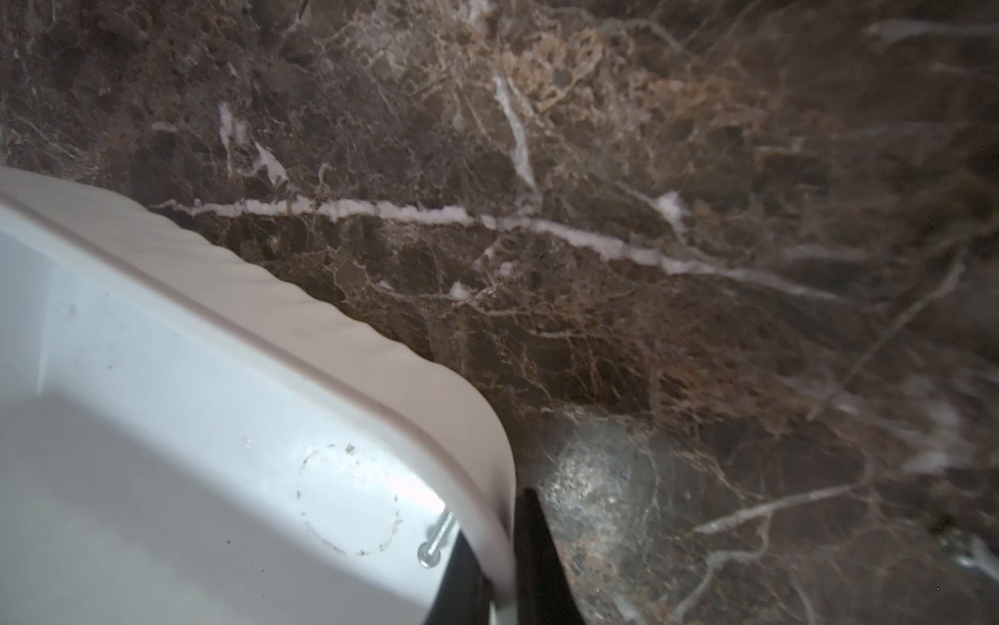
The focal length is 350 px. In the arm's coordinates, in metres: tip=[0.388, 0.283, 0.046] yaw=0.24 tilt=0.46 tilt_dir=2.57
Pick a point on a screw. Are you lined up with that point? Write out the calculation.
Screw: pixel (428, 554)
Spot straight below the gripper: (528, 449)
Error right in the image ~ -0.040 m
Error up in the image ~ -0.048 m
Image right, in the arm's axes = (cos(yaw), sin(yaw)) = (cos(0.24), sin(0.24)) = (0.971, 0.238)
Image up, in the arm's axes = (-sin(yaw), cos(yaw)) = (-0.238, 0.971)
Move = error right * image right + error up * image up = -0.040 * (0.971, 0.238) + (-0.048) * (-0.238, 0.971) = (-0.027, -0.056) m
Goal = tip + move = (0.388, 0.283) + (-0.027, -0.056) = (0.361, 0.227) m
Distance to move = sqrt((-0.027)**2 + (-0.056)**2) = 0.062 m
Lined up (within 0.02 m)? 0.062 >= 0.02, so no
